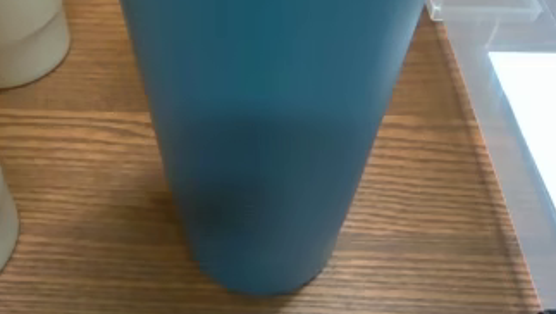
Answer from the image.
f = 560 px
**Is the surface at 522,149 or is the surface at 190,194 the farther one from the camera?**
The surface at 522,149

**Can you tell me whether the surface at 310,180 or the surface at 28,230 is closer to the camera?**
The surface at 310,180

**nearer the camera? the surface at 241,288 or the surface at 121,28**
The surface at 241,288

**I want to know how far the surface at 469,242 is from the camera. Measure in meters.**
0.255 m

**If you stretched a string from the surface at 241,288 straight to the surface at 190,194, how long would it be in meters?**
0.061 m

**How far from the surface at 121,28 is the surface at 28,230 in meters?**
0.146 m

**Give the 3D distance separating the surface at 469,242 and the surface at 310,180. Measure in meters.**
0.119 m

